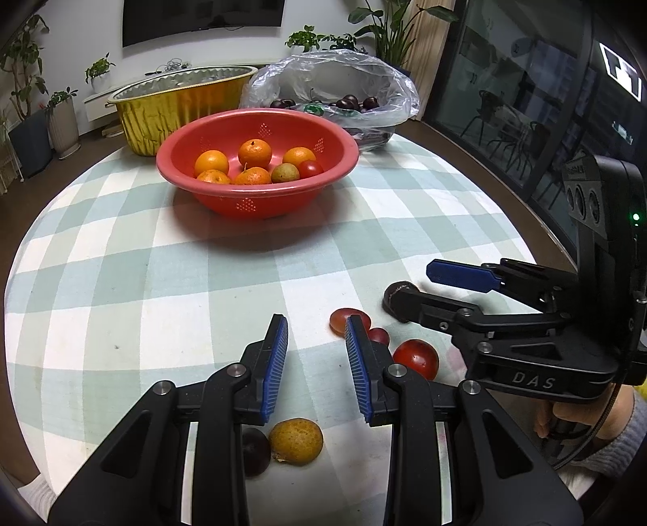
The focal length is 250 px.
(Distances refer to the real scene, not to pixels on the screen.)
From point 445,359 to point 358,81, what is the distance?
0.444m

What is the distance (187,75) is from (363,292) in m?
0.508

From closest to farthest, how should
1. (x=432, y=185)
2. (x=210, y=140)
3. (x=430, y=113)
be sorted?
(x=210, y=140), (x=432, y=185), (x=430, y=113)

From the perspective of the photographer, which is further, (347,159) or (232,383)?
(347,159)

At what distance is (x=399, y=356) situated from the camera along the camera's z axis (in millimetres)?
137

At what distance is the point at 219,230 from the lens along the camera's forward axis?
0.209 meters

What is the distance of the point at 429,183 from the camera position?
325 millimetres

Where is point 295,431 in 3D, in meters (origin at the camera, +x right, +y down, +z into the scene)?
(-0.010, 0.084, 0.101)

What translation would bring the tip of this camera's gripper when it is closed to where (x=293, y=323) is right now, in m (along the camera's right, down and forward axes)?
(-0.015, 0.008, 0.033)

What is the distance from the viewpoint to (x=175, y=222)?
20.7cm

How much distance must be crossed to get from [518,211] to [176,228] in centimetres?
223.7

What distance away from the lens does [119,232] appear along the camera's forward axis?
189 mm

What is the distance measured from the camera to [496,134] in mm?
1890

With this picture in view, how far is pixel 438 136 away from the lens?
2186 millimetres

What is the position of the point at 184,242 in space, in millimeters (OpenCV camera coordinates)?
(-113, -14, 193)

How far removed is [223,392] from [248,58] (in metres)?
2.424

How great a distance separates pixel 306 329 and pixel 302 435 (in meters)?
0.073

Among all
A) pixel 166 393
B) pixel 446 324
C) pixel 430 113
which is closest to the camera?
pixel 166 393

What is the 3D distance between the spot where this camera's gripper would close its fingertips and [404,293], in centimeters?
5.5

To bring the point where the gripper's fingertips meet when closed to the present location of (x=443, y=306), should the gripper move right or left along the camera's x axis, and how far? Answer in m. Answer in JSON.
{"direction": "right", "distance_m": 0.071}

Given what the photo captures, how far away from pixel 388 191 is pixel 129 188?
321mm

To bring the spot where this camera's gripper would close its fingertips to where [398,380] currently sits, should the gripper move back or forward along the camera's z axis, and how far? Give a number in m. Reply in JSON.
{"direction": "back", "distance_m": 0.058}

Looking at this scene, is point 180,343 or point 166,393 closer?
point 166,393

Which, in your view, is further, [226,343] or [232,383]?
[226,343]

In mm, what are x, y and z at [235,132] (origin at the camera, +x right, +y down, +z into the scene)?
(-100, -160, 272)

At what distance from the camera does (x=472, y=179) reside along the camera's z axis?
5.360 ft

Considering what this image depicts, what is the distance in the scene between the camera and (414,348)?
0.449ft
